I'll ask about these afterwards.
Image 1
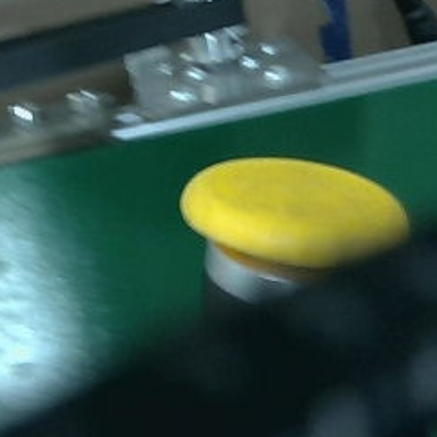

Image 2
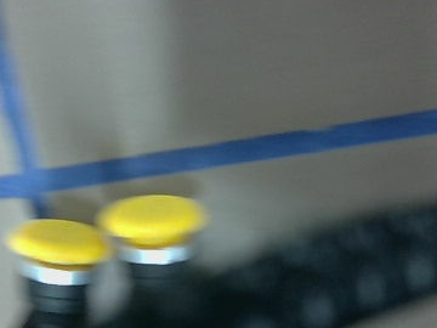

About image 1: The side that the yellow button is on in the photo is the right.
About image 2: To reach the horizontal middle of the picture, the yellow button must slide right.
